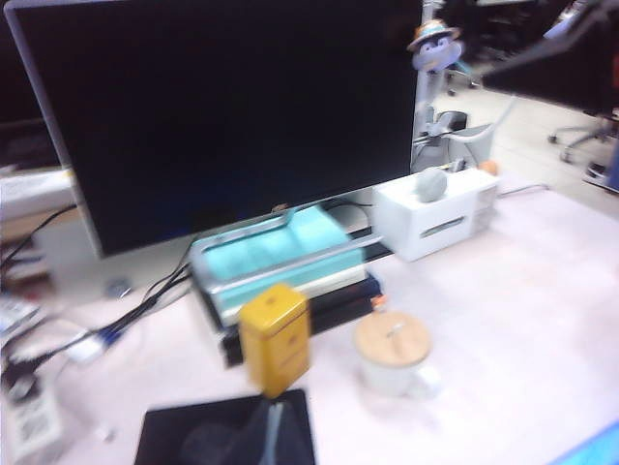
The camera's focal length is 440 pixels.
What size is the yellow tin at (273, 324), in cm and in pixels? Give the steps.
Physical span ~ 15.2 cm
Edge pixels: (270, 287), (281, 392)
Apparent span = sqrt((281 - 270)**2 + (392 - 287)**2) = 106 px
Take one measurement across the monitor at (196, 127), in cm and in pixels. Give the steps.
Physical span ~ 52.4 cm
Edge pixels: (49, 127), (411, 127)
Apparent span = 411 - 49 = 362 px
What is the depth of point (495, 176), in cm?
92.0
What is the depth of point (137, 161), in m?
0.566
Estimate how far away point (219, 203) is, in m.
0.645
